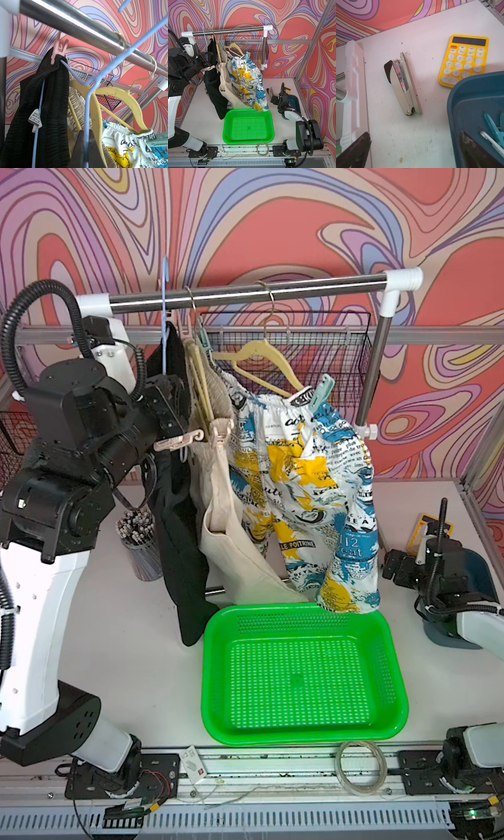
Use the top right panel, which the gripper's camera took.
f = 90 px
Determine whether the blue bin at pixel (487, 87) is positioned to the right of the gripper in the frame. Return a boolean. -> True
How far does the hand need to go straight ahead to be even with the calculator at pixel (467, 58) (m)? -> 0.16
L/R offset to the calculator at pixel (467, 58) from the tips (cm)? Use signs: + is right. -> 12
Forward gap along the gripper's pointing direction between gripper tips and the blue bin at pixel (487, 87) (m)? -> 0.08
